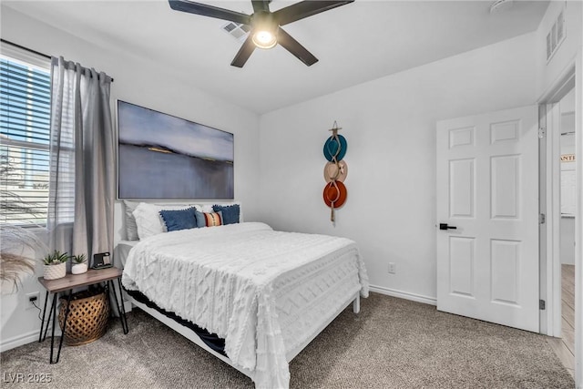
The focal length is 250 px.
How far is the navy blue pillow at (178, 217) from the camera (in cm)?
272.5
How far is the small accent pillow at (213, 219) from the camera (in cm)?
309.4
